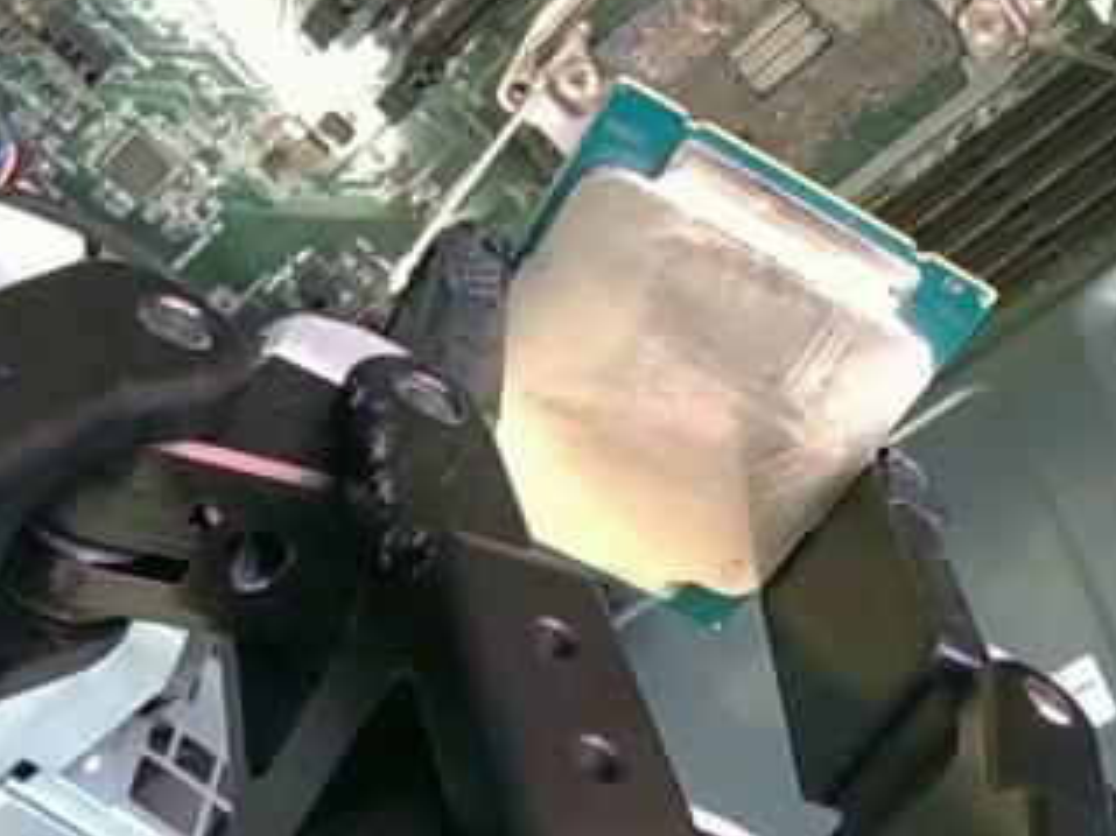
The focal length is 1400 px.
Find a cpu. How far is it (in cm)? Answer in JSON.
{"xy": [704, 386], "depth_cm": 14.2}
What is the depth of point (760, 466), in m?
0.148
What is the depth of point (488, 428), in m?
0.114
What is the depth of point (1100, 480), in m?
0.278
